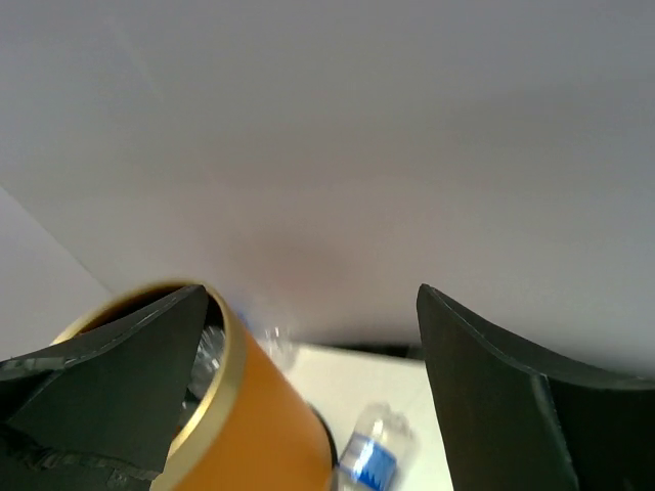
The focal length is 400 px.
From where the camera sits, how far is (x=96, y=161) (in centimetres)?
51.0

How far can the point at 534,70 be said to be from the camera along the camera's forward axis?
26.9 centimetres

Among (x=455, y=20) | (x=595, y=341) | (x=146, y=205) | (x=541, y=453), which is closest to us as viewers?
(x=541, y=453)

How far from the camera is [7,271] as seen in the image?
2.044ft

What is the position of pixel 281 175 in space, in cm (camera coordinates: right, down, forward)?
(-4.9, -8.2, 43.3)

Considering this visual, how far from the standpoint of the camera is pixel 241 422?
0.32 m

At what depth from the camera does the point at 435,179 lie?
0.36 m

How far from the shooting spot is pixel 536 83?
0.27 m

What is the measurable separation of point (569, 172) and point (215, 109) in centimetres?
32.5

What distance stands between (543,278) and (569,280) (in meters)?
0.02

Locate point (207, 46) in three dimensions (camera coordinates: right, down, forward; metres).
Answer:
(-0.108, -0.183, 0.355)

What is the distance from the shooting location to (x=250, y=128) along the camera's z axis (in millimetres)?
402

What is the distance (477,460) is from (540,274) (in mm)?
352

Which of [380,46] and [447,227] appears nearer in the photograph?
[380,46]

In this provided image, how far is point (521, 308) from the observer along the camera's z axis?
442 mm

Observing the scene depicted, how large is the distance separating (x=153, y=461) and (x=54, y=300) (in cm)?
71.4

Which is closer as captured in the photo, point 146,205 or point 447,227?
point 447,227
